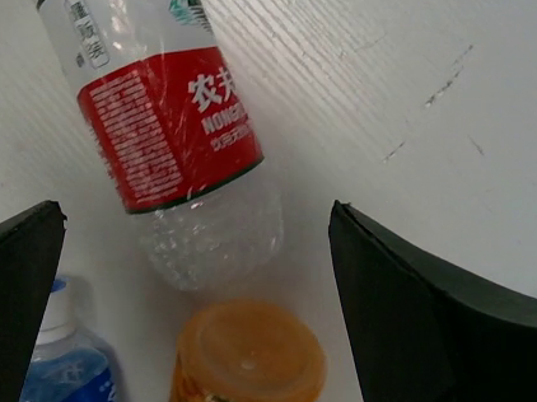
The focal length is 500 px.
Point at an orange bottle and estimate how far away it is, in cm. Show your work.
Position in the image: (251, 364)
Edges: (174, 376), (325, 376)
Size in the image = 325 - 174 = 151 px
Actual size ≈ 6.1 cm
Depth = focal length · actual size / size in the image = 500 · 6.1 / 151 = 20.2 cm
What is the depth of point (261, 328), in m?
0.216
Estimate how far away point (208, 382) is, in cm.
18.8
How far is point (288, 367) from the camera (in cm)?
19.9
